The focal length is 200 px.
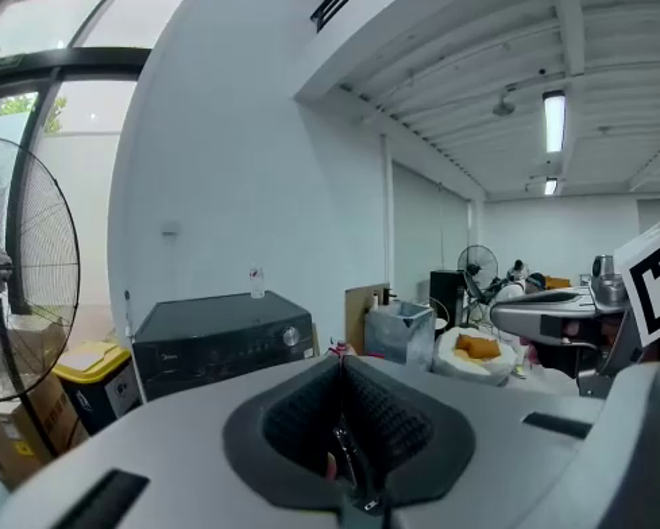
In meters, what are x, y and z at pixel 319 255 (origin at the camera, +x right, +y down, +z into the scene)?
(-0.095, -0.077, 1.779)

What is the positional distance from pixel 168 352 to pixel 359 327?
1.795 m

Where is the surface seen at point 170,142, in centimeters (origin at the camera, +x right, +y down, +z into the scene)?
(-106.4, -78.8, 103.1)

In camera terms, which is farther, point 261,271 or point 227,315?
point 261,271

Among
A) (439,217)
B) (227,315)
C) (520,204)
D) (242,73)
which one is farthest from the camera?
(520,204)

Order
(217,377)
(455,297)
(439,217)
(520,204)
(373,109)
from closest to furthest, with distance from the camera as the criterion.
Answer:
(217,377), (373,109), (455,297), (439,217), (520,204)

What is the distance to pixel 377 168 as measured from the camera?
2177 millimetres

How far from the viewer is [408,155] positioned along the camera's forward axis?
2.598 meters

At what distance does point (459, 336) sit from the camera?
2182mm

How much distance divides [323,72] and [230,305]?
5.709 ft

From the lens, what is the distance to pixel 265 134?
140.5 cm

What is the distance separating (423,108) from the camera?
6.194 feet

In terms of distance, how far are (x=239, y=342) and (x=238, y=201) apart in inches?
41.58

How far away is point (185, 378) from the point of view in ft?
1.784

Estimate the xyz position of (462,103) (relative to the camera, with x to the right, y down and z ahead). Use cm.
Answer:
(146.4, -179.5, 163.4)

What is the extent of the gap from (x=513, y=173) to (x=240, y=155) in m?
4.991

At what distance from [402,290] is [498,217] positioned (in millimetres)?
4434

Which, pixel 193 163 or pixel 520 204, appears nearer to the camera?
pixel 193 163

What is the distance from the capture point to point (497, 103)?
4.783 feet

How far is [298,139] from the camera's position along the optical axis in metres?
1.581

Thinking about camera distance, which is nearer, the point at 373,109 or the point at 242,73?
the point at 242,73

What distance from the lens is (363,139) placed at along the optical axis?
2.035 m

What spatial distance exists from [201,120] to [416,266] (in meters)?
3.133
